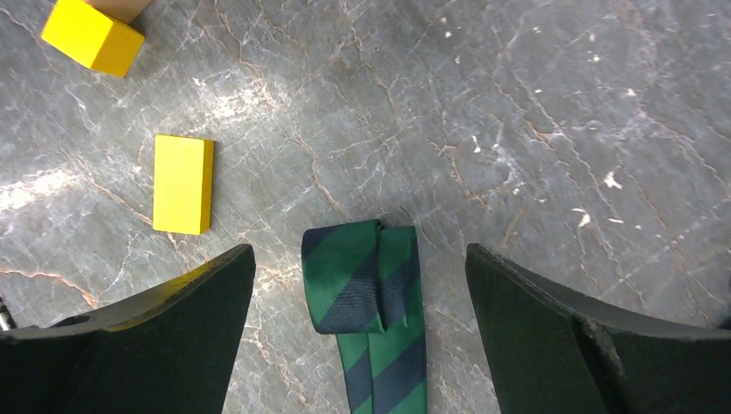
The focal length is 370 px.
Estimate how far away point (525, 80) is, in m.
0.19
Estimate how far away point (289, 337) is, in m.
0.22
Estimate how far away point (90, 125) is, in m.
0.20
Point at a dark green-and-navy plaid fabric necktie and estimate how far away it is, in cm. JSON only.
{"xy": [359, 254], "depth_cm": 17.5}
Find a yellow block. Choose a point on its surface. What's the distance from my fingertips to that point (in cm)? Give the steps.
Where the fingertips would meet: pixel (359, 250), depth ~ 15.0 cm
Yellow block: pixel (184, 154), depth ~ 18.9 cm
Forward = object depth - fingertip depth = 18.9 - 15.0 = 3.9 cm
Right of the fingertips ~ -9.0 cm
Down from the fingertips ~ -4.4 cm
Straight-line distance = sqrt(forward**2 + right**2 + down**2) = sqrt(3.9**2 + (-9.0)**2 + (-4.4)**2) = 10.8 cm
